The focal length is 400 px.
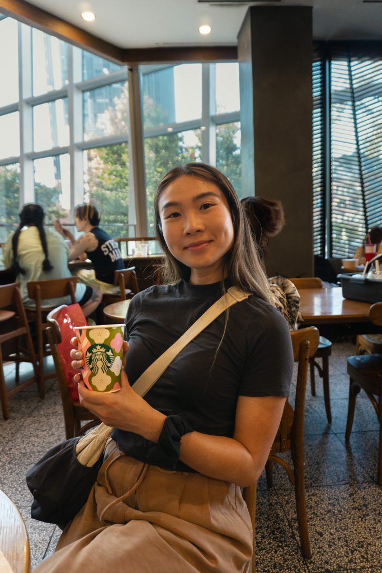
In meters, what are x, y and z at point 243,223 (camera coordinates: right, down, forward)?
(0.15, -0.18, 1.12)

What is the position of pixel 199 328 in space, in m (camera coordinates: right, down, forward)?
(0.02, 0.10, 1.00)

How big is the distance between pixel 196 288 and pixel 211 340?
0.21 metres

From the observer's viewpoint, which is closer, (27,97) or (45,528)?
(45,528)

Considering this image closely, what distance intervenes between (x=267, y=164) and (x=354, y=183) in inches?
62.9

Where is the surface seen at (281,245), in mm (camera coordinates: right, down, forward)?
(1059, -477, 4656)

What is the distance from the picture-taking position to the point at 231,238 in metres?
1.08

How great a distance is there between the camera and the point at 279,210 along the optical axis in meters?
2.00

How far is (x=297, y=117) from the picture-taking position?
4.51 metres

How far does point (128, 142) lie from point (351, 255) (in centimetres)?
410

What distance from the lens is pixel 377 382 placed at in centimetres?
208

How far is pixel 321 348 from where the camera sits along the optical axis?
264 cm

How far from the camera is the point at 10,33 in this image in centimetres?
882

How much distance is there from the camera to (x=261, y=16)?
438 cm

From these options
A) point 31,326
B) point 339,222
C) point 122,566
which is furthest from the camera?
point 339,222

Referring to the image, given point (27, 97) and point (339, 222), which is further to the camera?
point (27, 97)

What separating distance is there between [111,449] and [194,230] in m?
0.60

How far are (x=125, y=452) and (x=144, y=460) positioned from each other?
0.06m

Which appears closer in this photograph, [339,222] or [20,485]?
[20,485]

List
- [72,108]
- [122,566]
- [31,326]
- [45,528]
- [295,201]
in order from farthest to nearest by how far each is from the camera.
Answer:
[72,108] > [295,201] > [31,326] > [45,528] > [122,566]

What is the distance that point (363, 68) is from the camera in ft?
17.2

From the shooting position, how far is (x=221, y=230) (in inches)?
40.8

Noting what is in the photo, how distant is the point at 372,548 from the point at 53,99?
8.99 meters
